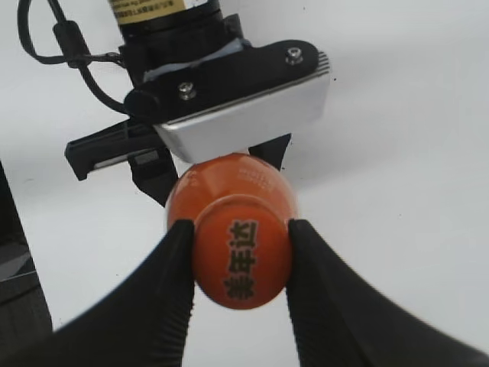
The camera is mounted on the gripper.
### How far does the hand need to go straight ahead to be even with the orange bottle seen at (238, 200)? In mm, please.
Roughly 6mm.

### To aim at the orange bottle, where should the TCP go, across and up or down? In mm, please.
1mm left, then 14mm up.

